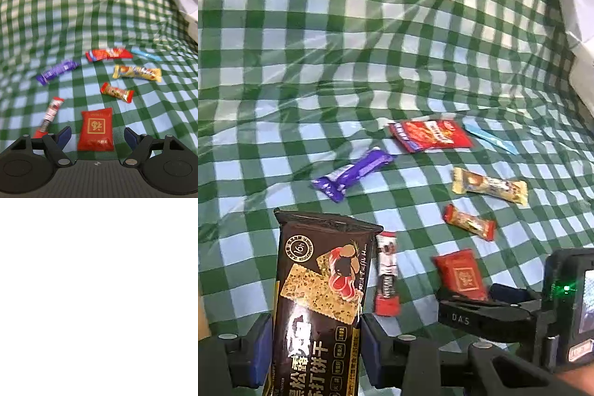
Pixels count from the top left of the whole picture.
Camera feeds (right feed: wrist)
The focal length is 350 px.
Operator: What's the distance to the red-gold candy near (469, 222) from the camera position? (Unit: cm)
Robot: 45.6 centimetres.
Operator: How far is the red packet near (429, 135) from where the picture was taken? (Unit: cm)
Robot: 54.1 centimetres.
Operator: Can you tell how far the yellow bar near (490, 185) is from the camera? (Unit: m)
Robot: 0.500 metres.
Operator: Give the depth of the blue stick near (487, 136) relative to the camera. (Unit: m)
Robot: 0.612 metres.
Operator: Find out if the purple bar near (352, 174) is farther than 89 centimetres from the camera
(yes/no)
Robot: No.
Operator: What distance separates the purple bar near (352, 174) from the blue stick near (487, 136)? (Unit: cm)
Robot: 30.3 centimetres.
